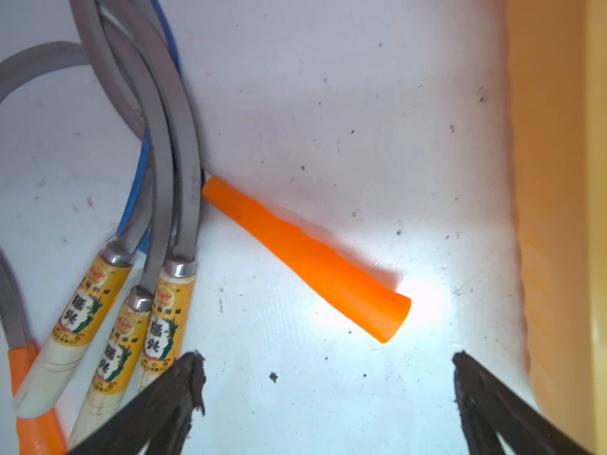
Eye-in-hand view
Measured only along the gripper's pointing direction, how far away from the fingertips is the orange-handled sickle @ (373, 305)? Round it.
about 5 cm

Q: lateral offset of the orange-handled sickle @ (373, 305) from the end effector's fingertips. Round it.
right: 3 cm

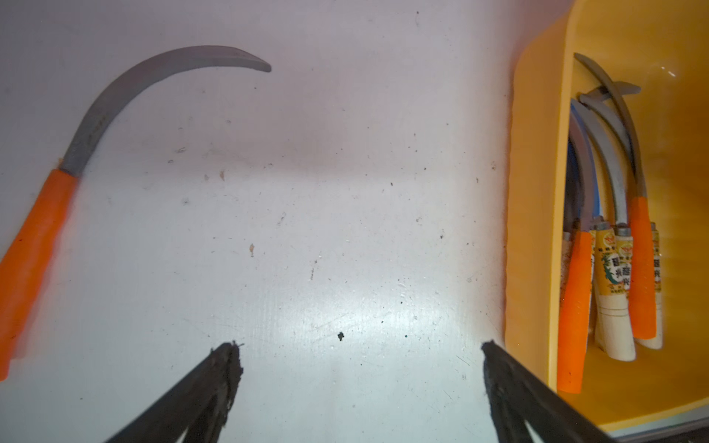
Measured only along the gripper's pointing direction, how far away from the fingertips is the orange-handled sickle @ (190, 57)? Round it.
about 16 cm

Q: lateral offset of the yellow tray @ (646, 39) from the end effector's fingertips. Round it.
right: 29 cm

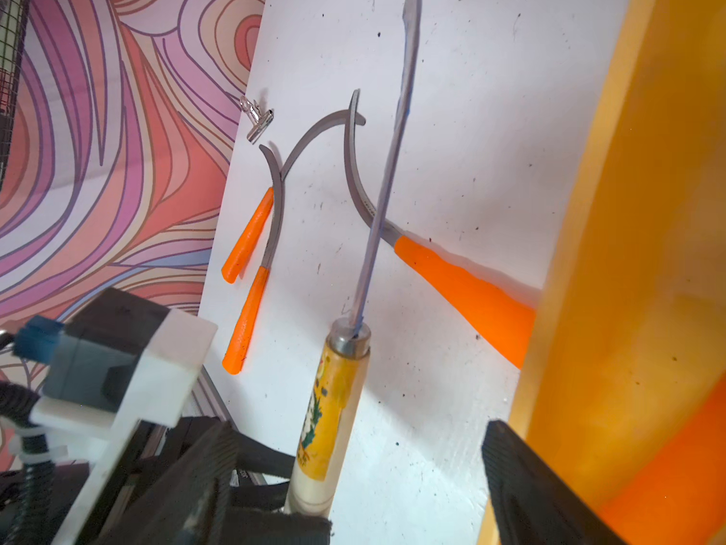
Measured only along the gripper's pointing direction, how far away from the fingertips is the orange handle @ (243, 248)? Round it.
about 34 cm

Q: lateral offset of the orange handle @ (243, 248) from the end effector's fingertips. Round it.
left: 17 cm

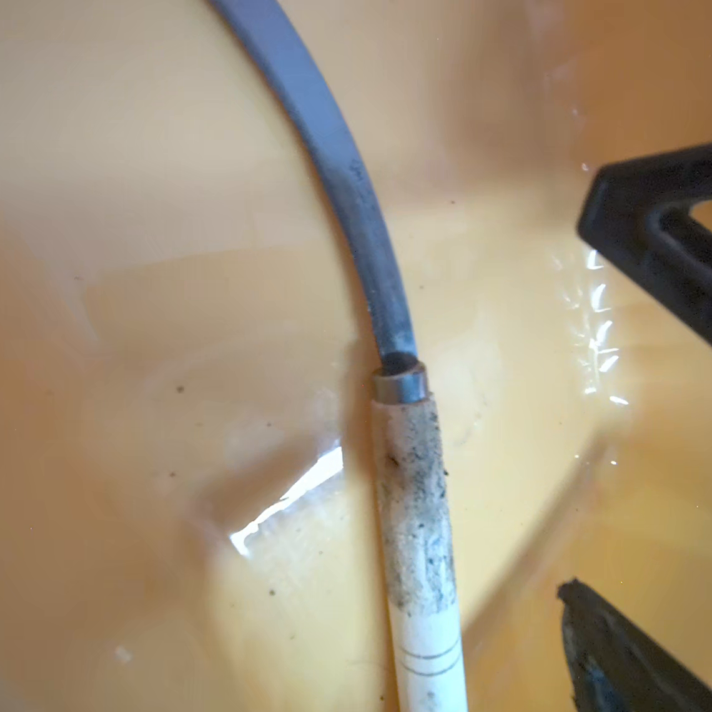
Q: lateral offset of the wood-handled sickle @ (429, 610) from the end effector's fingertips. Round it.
right: 3 cm

